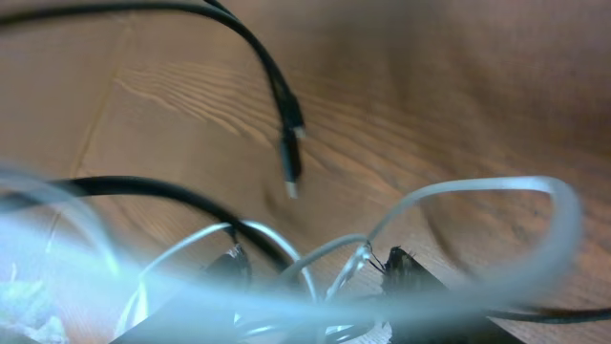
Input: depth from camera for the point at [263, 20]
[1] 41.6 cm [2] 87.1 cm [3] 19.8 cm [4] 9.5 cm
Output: 1
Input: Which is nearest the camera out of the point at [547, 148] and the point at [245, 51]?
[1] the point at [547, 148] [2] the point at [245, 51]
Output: 1
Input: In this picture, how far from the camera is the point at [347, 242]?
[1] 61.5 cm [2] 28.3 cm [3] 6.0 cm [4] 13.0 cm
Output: 2
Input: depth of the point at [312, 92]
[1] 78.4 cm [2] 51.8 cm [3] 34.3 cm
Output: 3
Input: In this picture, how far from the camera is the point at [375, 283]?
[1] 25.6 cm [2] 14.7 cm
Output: 1
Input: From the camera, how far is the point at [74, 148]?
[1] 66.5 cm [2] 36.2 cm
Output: 1
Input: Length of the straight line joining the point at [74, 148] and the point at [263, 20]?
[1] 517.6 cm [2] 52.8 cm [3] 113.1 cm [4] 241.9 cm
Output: 2
